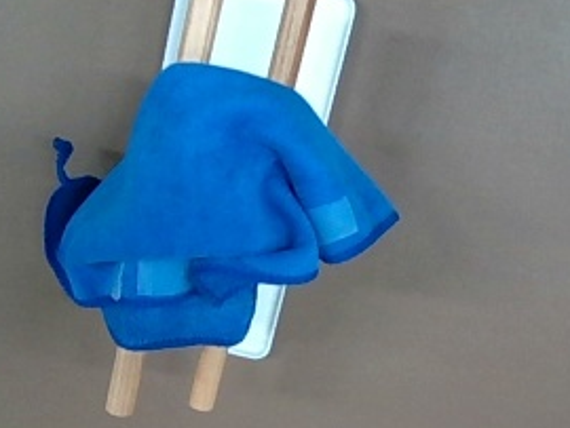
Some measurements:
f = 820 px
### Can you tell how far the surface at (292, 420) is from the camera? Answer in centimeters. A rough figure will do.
It's about 57 centimeters away.

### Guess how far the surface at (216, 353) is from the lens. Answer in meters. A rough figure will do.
Looks like 0.46 meters.

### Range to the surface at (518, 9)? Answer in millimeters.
Close to 512 millimeters.

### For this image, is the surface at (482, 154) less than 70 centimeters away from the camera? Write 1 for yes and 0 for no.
1

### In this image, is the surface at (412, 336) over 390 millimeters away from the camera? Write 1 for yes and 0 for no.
1

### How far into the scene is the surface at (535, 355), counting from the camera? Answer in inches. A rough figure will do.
The camera is 22 inches from the surface at (535, 355).

